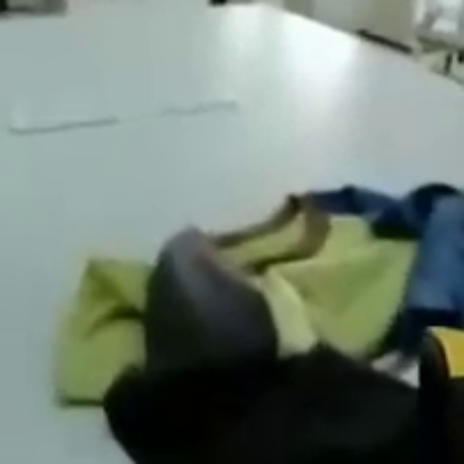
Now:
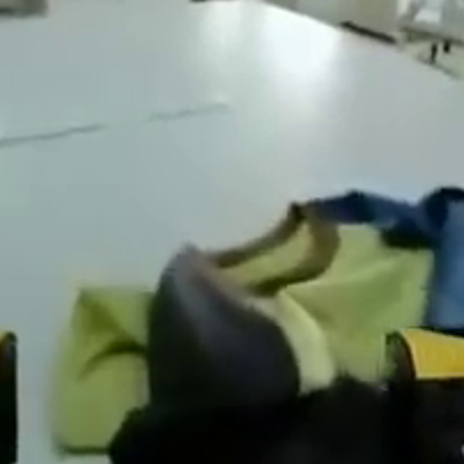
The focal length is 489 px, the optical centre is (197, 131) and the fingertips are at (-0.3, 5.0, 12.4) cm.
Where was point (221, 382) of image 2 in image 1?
[209, 346]
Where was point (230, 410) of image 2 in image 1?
[215, 370]
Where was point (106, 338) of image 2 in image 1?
[110, 305]
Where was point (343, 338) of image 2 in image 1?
[327, 314]
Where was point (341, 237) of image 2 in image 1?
[332, 226]
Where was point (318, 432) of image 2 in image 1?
[297, 395]
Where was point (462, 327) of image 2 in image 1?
[440, 311]
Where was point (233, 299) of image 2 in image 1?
[227, 275]
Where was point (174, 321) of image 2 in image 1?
[171, 292]
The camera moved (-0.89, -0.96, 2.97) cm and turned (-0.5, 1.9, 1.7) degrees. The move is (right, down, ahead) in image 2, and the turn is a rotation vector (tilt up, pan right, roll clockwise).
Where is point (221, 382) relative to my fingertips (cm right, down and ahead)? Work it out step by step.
Same point in image 1: (209, 346)
Lens distortion: too large to triangulate
Depth: about 19.4 cm
Right of the camera: about 1.1 cm
Down from the camera: about 11.0 cm
From the fingertips = (right, down, depth) - fingertips = (1.1, 11.0, 19.4) - (-0.3, 5.0, 12.4) = (1.4, 6.0, 7.0) cm
Would the fingertips close on that exact spot? no
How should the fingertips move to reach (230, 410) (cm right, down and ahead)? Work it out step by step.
Same point in image 1: (215, 370)
Lens distortion: too large to triangulate
Depth: about 18.2 cm
Right of the camera: about 1.4 cm
Down from the camera: about 11.7 cm
From the fingertips = (right, down, depth) - fingertips = (1.4, 11.7, 18.2) - (-0.3, 5.0, 12.4) = (1.7, 6.7, 5.8) cm
Would the fingertips close on that exact spot? no
